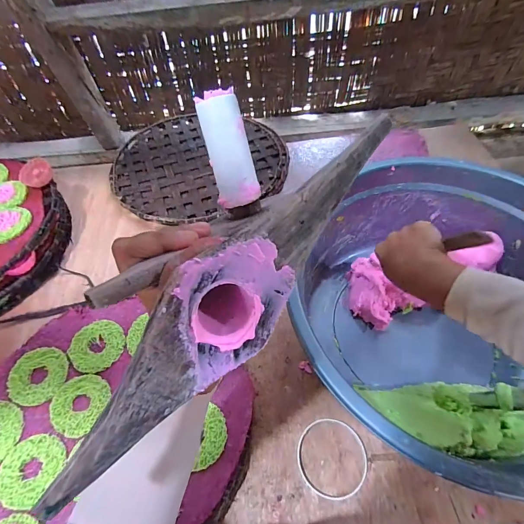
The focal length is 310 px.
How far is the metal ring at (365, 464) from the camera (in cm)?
40.5
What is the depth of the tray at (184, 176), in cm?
73.9
